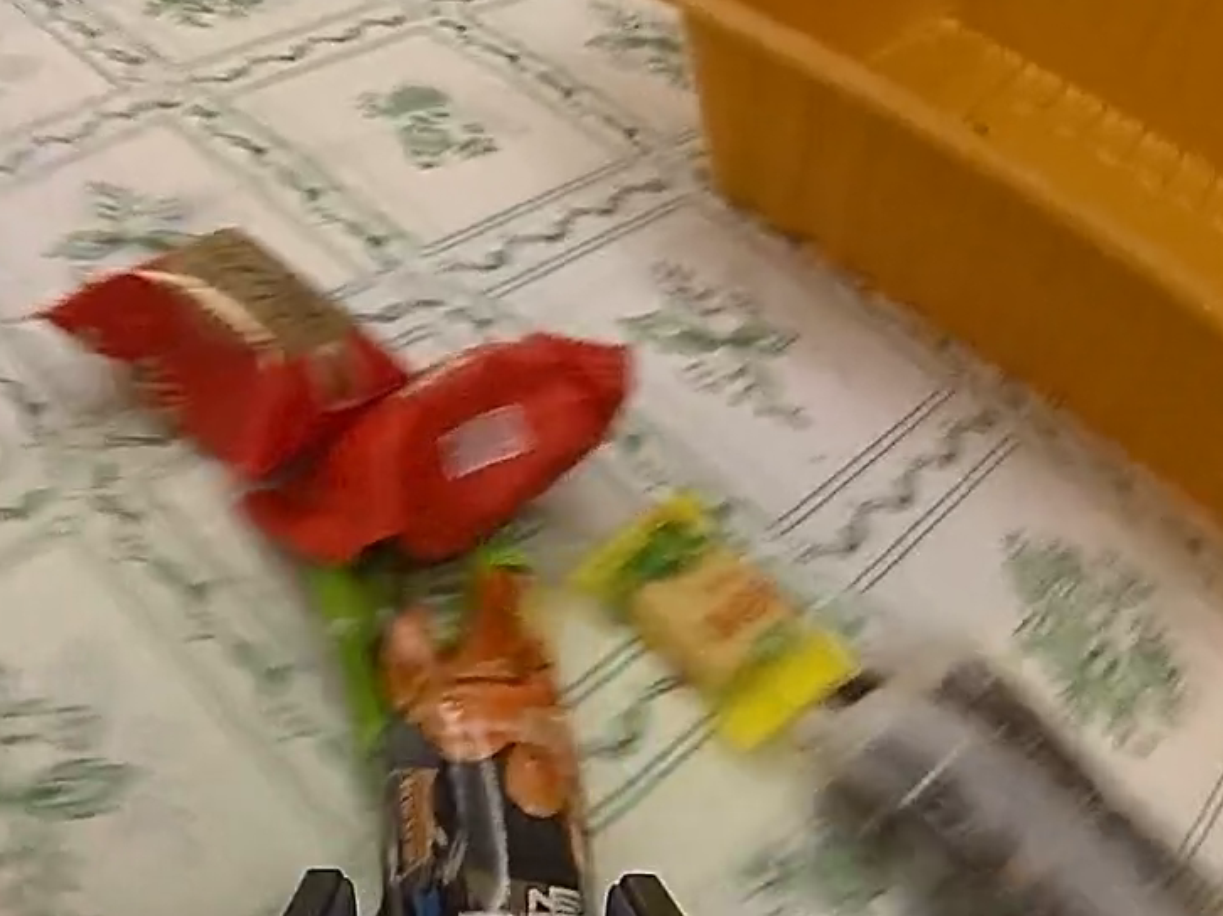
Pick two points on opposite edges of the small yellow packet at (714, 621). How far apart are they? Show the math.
Physical span ~ 2.3 cm
Edge pixels: (670, 665), (765, 574)
Apparent span = sqrt((765 - 670)**2 + (665 - 574)**2) = 132 px
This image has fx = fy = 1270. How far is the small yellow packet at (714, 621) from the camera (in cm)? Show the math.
Distance from the camera = focal length * physical span / apparent span = 1270 * 2.3 / 132 = 22.1 cm
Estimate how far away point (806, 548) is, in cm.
23.9
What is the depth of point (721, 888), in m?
0.193
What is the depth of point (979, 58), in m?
0.371
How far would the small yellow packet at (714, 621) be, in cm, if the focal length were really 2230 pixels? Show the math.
Distance from the camera = focal length * physical span / apparent span = 2230 * 2.3 / 132 = 38.9 cm
